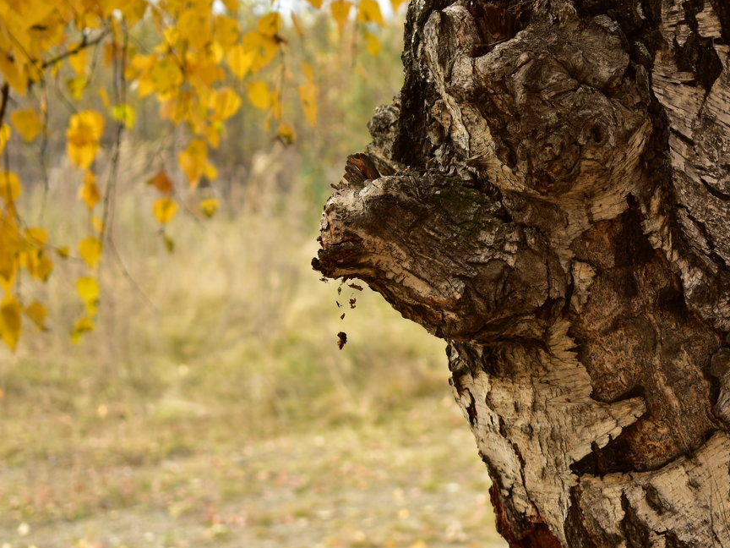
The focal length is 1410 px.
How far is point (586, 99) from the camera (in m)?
0.73
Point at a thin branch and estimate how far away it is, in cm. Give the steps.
Location: (75, 49)
Endpoints: (40, 68), (109, 31)
Apparent size = √((109 − 40)² + (68 − 31)²) = 78 px
True size ≈ 7.0 cm
Distance from the camera = focal length × true size / apparent size = 1410 × 7.0 / 78 = 126.5 cm
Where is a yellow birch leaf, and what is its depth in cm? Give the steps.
Location: (309, 95)
Endpoints: (306, 63), (312, 126)
Apparent size = √((312 − 306)² + (126 − 63)²) = 63 px
True size ≈ 5.9 cm
Distance from the camera = focal length × true size / apparent size = 1410 × 5.9 / 63 = 132.0 cm
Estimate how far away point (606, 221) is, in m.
0.76
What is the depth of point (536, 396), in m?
0.79
